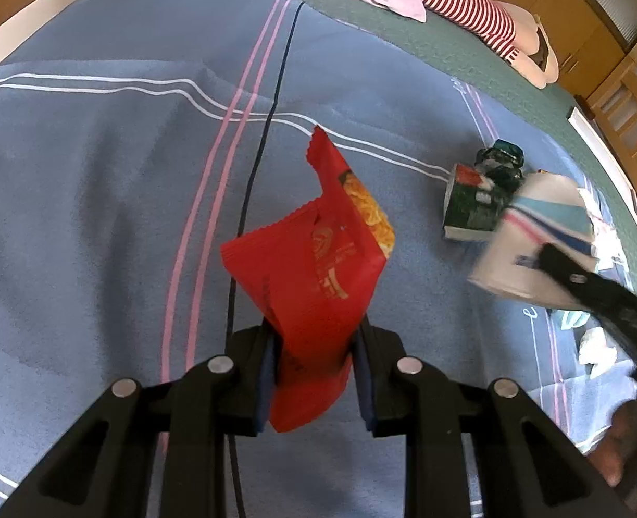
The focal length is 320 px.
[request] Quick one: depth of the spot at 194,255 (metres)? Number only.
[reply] 0.181
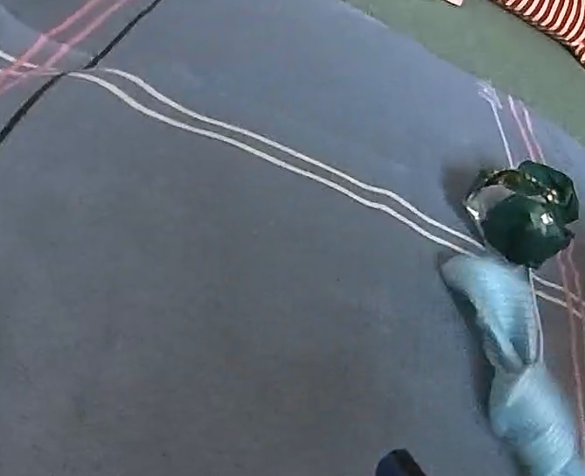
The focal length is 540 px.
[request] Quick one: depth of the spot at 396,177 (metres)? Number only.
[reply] 0.310
